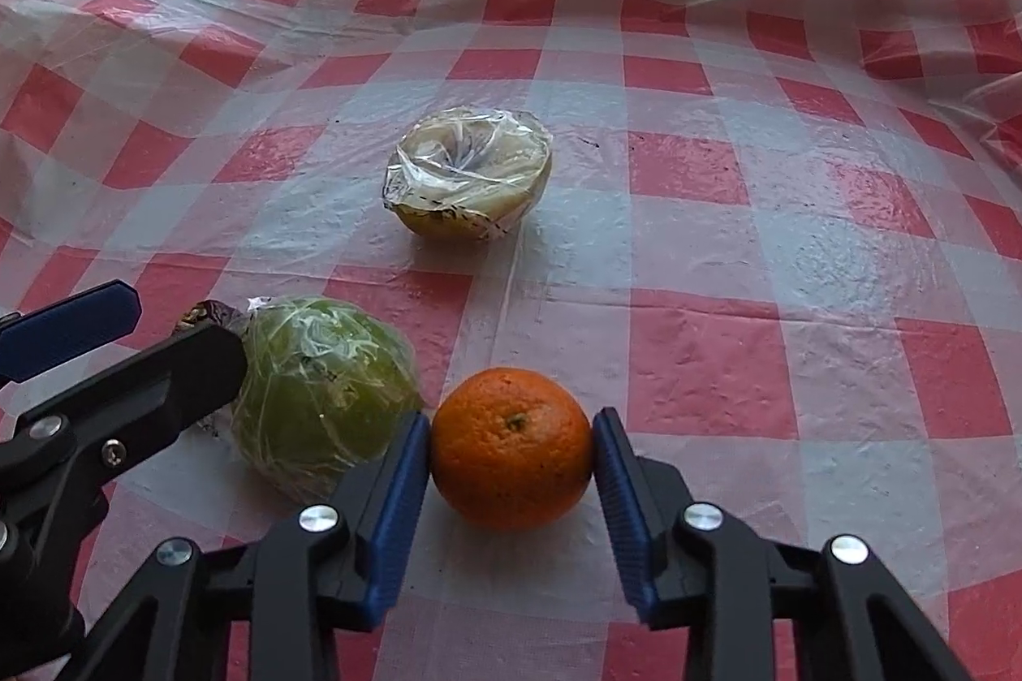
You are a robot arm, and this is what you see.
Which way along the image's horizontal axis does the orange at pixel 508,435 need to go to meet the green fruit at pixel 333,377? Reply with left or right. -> Left
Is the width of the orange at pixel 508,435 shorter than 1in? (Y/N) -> N
